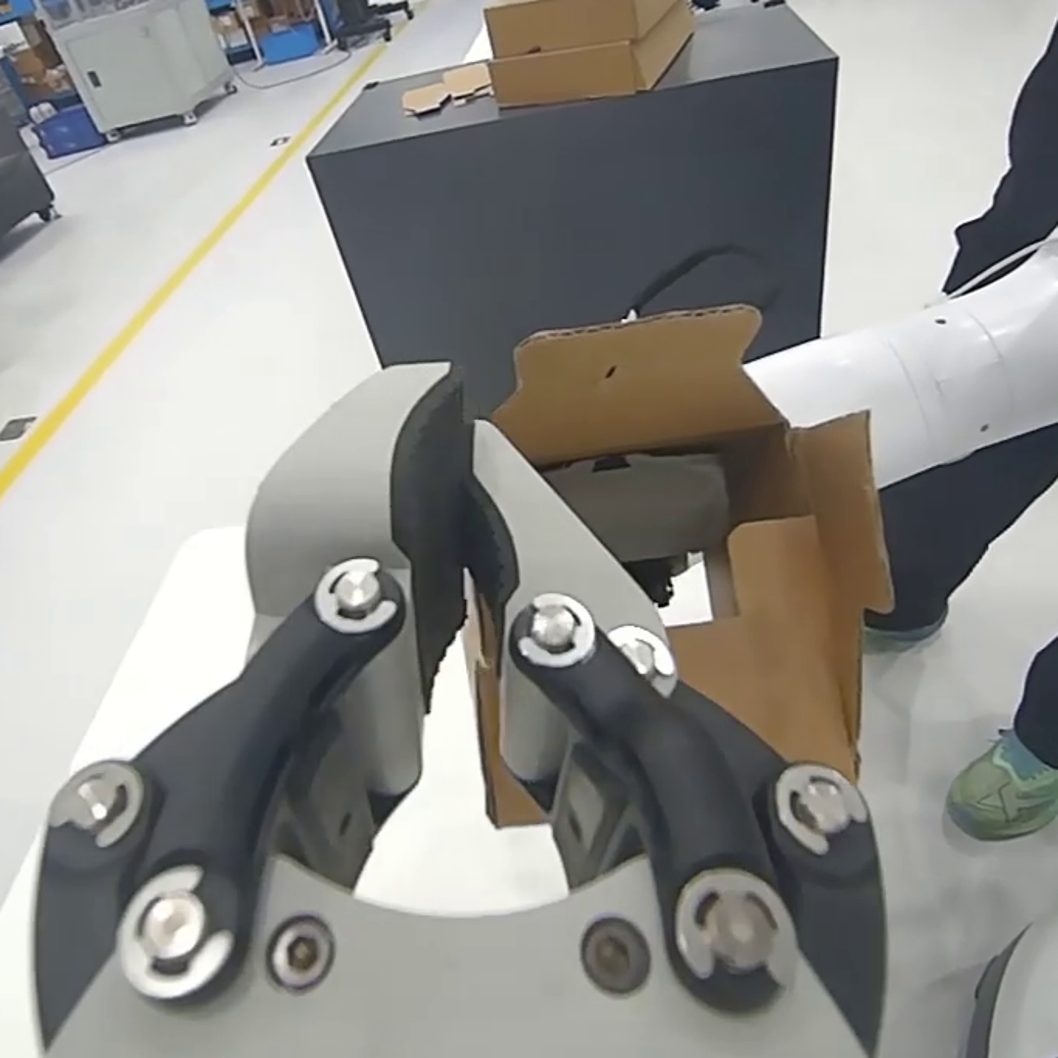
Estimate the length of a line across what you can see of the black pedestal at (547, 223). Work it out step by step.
Physical size ≈ 70.7 cm
Endpoints: (345, 265), (831, 165)
Size in the image = √((831 - 345)² + (265 - 165)²) = 496 px
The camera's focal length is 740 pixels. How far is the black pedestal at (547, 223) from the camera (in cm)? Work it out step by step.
Distance from the camera = focal length × physical size / size in the image = 740 × 70.7 / 496 = 105.5 cm
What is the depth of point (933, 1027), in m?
0.86
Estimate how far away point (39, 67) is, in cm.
514.0
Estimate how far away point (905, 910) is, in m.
0.96
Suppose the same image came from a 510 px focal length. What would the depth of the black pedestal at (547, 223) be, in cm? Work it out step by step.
Distance from the camera = focal length × physical size / size in the image = 510 × 70.7 / 496 = 72.7 cm
